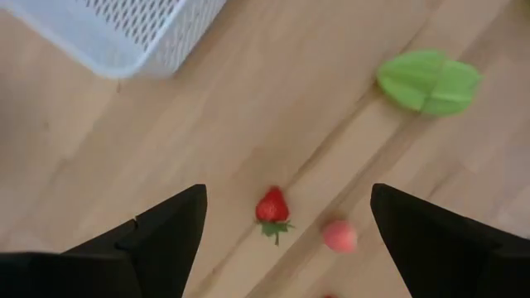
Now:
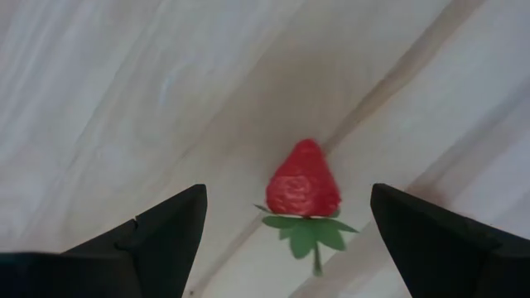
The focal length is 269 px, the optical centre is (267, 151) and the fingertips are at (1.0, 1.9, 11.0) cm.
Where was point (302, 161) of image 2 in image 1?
[272, 196]
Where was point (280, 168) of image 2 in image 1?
[262, 198]
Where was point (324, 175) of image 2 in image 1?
[282, 203]
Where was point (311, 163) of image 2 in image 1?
[276, 197]
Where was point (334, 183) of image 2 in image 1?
[286, 208]
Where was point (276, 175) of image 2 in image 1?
[260, 201]
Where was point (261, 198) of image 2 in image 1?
[252, 212]
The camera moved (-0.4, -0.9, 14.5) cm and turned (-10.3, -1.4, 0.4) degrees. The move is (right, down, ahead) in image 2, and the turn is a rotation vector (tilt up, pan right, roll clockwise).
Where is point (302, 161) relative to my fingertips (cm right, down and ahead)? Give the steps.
In image 1: (272, 196)
Lens distortion: small
Corrected for the turn = (272, 196) rotated by (10.3, 1.4, -0.4) degrees = (279, 147)
Parallax in x = 279 - 302 = -23 px
Pixels from centre = 279 - 267 = 12 px
Depth = (focal length * move right - pixels from centre * move ahead) / parallax = (269 * (-0.4) - 12 * 14.5) / (-23) = (-107.6 - 174) / (-23) = -281.6 / (-23) = 12.2 cm
Right of the camera = (x - centre x) * depth / focal length = (302 - 267) * 12.2 / 269 = 1.6 cm
Down from the camera = (y - centre y) * depth / focal length = (161 - 151) * 12.2 / 269 = 0.5 cm
Offset = (right, down, depth) - fingertips = (1.6, 0.5, 12.2) - (1.0, 1.9, 11.0) = (0.6, -1.4, 1.2) cm
Between the fingers? no
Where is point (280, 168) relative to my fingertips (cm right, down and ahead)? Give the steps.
In image 1: (262, 198)
Lens distortion: small
Corrected for the turn = (262, 198) rotated by (10.3, 1.4, -0.4) degrees = (269, 149)
Parallax in y = 149 - 168 = -19 px
Pixels from centre = 149 - 151 = -2 px
Depth = (focal length * move down - pixels from centre * move ahead) / parallax = (269 * (-0.9) - (-2) * 14.5) / (-19) = (-242.1 - (-29)) / (-19) = -213.1 / (-19) = 11.2 cm
Right of the camera = (x - centre x) * depth / focal length = (280 - 267) * 11.2 / 269 = 0.5 cm
Down from the camera = (y - centre y) * depth / focal length = (168 - 151) * 11.2 / 269 = 0.7 cm
Offset = (right, down, depth) - fingertips = (0.5, 0.7, 11.2) - (1.0, 1.9, 11.0) = (-0.5, -1.2, 0.2) cm
Between the fingers? maybe
